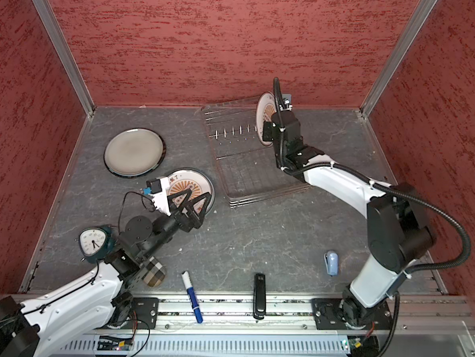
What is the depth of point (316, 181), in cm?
63.7
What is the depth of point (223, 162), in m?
1.06
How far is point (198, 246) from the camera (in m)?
0.87
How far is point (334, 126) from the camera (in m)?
1.20
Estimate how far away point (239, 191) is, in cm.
99.5
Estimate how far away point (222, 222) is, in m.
0.92
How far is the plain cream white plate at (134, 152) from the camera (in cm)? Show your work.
Actual span ≈ 22.1 cm
Opposite edges: (104, 152), (165, 152)
Apparent span = 165 − 104 = 61 px
Focal length ≈ 290 px
Depth = focal length × actual span / apparent span = 290 × 22.1 / 61 = 105.1 cm
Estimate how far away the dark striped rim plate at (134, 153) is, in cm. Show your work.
Actual span ≈ 22.3 cm
Opposite edges: (103, 153), (165, 153)
Apparent span = 165 − 103 = 62 px
Depth = focal length × actual span / apparent span = 290 × 22.3 / 62 = 104.3 cm
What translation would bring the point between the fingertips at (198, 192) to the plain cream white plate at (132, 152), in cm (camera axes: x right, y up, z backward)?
-25.8, 8.8, -28.9
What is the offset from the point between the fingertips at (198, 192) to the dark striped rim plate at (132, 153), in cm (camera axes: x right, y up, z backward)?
-26.0, 8.7, -28.8
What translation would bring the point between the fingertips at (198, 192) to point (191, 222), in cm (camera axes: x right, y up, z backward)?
-1.4, -5.9, 7.2
